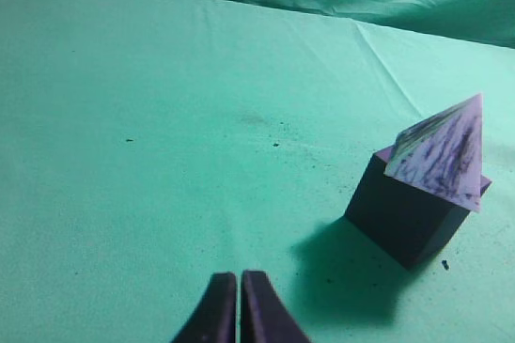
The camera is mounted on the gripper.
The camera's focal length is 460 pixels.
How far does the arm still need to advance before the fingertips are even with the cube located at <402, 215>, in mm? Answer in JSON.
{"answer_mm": 181}
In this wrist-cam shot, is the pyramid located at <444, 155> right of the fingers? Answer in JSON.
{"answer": true}
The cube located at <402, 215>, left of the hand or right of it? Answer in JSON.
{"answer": "right"}
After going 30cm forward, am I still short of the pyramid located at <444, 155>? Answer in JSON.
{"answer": false}
